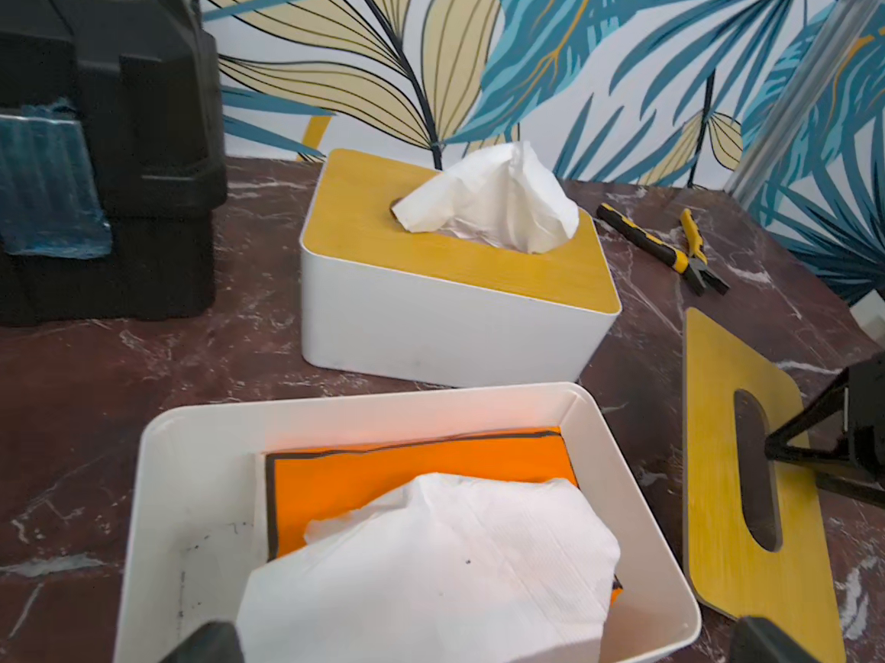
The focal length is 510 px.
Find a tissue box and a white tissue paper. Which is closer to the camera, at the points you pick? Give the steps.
Tissue box: pixel (436, 308), depth ≈ 32.8 cm
White tissue paper: pixel (451, 585), depth ≈ 20.4 cm
Compare the depths: 20.4 < 32.8
Answer: white tissue paper
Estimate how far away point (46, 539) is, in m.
0.250
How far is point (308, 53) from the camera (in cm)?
50.0
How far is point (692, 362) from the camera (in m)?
0.357
